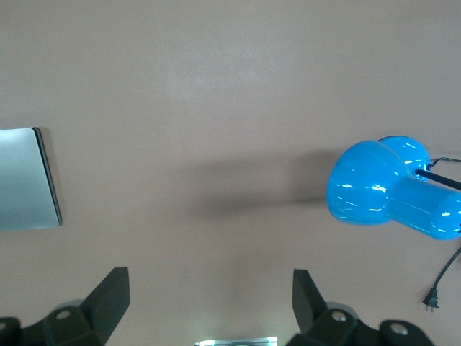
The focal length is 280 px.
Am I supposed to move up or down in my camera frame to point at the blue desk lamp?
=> up
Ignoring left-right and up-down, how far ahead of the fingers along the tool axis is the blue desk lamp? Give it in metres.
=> about 0.152 metres
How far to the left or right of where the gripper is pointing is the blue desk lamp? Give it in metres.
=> right: 0.179 metres
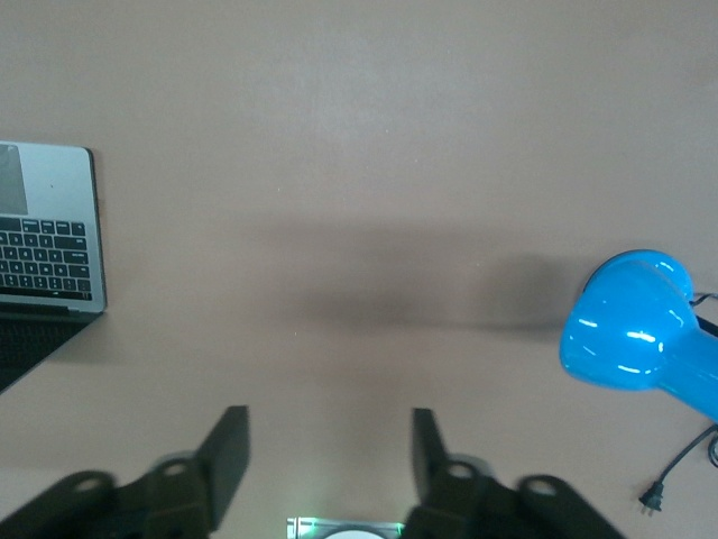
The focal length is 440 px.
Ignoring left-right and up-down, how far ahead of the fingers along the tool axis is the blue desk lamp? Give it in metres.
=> about 0.156 metres
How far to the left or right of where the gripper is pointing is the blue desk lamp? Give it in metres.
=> right: 0.216 metres
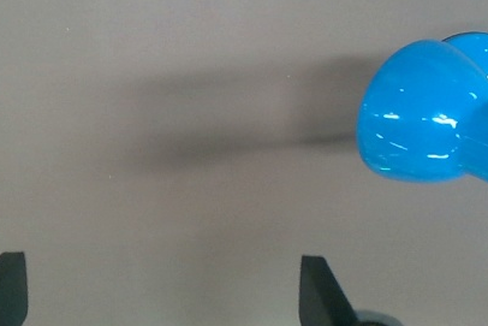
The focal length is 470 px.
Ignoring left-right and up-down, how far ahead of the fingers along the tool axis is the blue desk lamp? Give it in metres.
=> about 0.152 metres
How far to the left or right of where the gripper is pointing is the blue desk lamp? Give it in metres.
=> right: 0.179 metres
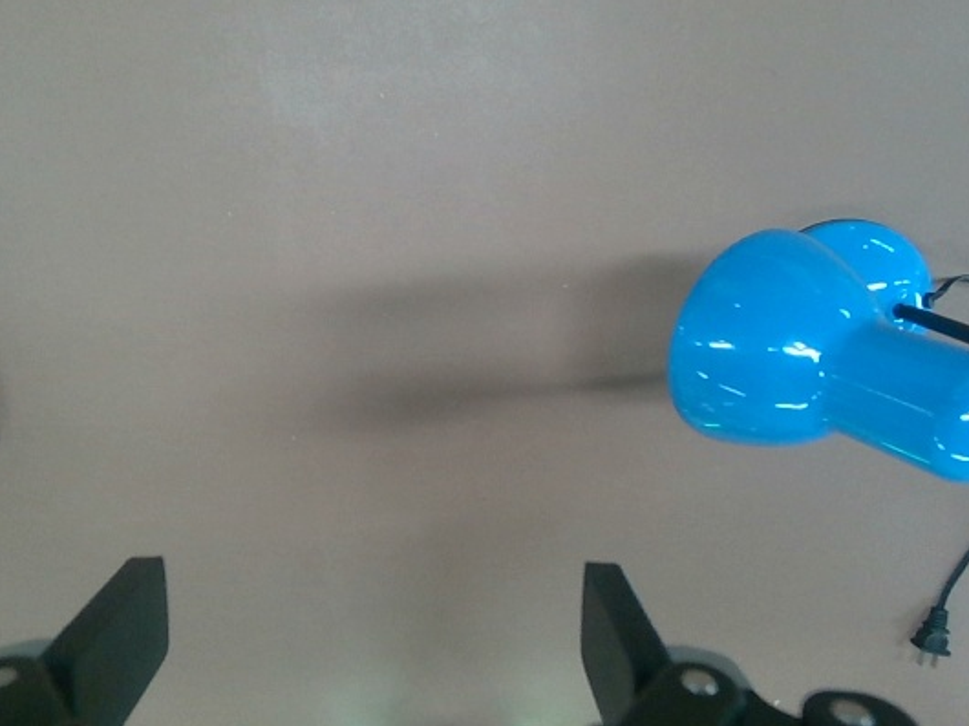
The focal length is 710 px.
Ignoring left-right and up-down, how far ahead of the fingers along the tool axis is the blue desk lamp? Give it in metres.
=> about 0.152 metres
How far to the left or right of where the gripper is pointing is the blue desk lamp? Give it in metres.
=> right: 0.181 metres
